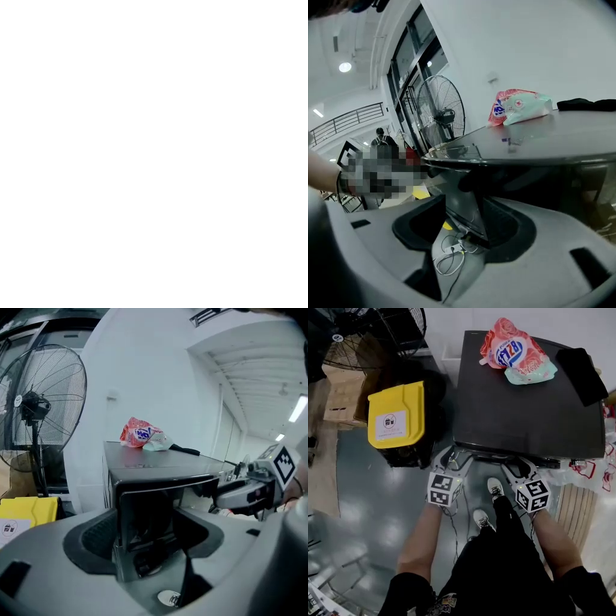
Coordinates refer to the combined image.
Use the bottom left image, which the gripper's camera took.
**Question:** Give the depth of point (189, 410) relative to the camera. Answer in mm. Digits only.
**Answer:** 1133

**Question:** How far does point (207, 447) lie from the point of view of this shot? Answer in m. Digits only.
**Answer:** 1.636

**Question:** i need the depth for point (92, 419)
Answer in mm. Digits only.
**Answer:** 613

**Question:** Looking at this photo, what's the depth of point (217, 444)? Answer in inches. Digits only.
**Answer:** 78.1

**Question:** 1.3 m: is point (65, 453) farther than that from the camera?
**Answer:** No

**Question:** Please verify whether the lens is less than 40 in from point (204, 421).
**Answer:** No

